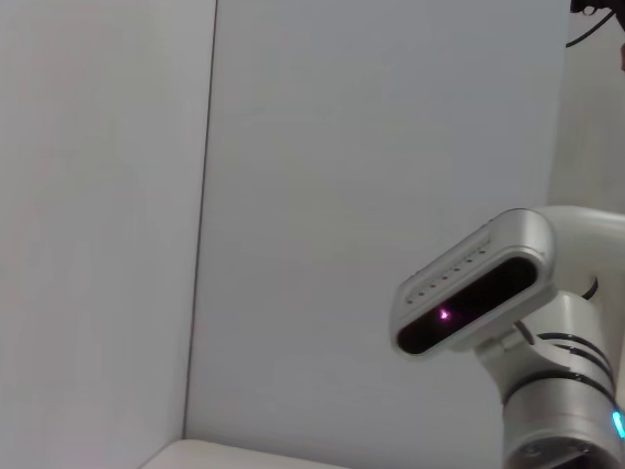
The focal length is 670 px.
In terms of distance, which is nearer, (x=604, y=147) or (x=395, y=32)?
(x=395, y=32)

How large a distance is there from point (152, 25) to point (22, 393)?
0.341m

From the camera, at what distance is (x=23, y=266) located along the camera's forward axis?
0.469 metres

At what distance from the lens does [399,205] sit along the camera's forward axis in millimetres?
736

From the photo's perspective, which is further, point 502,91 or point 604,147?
point 604,147

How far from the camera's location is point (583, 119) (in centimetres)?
181.8

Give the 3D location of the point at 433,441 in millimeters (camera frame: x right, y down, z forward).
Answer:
(133, 227, 744)

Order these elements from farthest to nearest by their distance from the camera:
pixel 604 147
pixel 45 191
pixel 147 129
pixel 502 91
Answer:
pixel 604 147 > pixel 502 91 > pixel 147 129 > pixel 45 191

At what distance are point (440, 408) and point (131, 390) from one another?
0.330 metres

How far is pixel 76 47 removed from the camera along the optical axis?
0.503 meters

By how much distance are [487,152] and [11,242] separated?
0.481m

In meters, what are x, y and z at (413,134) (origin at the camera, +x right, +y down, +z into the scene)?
(0.111, -0.110, 0.729)

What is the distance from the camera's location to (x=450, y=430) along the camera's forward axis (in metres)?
0.740

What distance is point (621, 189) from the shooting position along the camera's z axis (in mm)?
1803

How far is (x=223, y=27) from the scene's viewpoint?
2.481ft

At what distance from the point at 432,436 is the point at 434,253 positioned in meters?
0.202

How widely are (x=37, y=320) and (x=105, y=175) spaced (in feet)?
0.444

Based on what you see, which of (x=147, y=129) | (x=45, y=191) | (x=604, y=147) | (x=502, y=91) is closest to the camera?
(x=45, y=191)

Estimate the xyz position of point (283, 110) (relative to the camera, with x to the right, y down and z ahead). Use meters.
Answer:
(-0.033, -0.140, 0.750)

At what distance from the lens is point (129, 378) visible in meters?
0.648

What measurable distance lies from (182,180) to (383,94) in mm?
237

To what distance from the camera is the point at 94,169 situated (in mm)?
545
